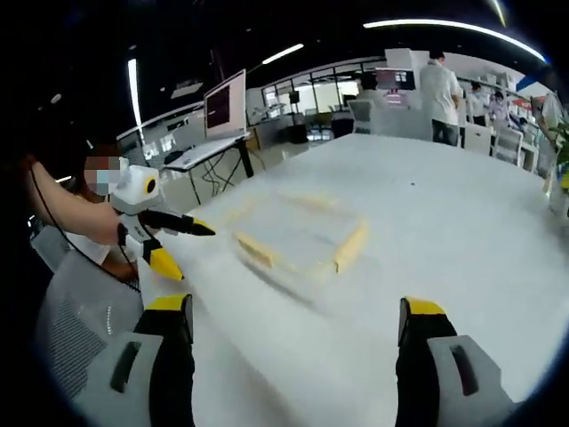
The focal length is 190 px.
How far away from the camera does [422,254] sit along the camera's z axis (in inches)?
8.85

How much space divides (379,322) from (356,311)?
0.098ft

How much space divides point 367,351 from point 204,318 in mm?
206

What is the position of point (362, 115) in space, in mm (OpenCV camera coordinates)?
(895, -1288, 2028)

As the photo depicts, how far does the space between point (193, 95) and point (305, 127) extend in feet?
11.134

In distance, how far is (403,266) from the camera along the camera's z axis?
0.221 metres

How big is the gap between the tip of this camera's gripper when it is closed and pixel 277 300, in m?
0.113

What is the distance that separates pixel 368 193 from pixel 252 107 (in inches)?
208.40

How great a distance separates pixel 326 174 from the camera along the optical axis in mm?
541

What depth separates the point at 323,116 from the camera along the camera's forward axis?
441.8cm

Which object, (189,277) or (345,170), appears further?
(345,170)

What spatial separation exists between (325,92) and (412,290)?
17.434ft

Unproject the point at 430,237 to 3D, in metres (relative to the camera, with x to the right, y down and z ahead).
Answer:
(0.228, 0.034, 0.247)

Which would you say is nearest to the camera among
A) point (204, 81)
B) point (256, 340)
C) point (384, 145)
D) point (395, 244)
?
point (256, 340)

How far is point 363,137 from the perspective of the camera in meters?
0.935

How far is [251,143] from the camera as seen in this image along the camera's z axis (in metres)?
4.559

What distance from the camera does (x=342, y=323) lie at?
17.9 centimetres

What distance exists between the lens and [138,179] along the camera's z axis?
20.2 cm

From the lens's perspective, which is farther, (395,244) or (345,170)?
(345,170)

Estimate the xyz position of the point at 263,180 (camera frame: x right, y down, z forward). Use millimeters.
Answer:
(-93, -120, 610)

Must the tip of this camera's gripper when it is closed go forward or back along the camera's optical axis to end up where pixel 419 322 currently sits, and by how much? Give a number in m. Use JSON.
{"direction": "back", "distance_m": 0.061}

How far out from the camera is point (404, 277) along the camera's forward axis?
0.205 m

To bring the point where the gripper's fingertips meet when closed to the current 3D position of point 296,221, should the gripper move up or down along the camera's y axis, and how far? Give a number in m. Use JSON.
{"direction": "up", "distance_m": 0.047}

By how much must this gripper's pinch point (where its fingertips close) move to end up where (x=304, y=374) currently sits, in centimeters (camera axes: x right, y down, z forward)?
(0.1, 10.0, 0.9)

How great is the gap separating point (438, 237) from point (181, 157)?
0.846m

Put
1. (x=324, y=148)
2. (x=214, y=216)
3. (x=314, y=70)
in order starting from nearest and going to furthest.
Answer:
1. (x=214, y=216)
2. (x=324, y=148)
3. (x=314, y=70)

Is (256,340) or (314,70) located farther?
(314,70)
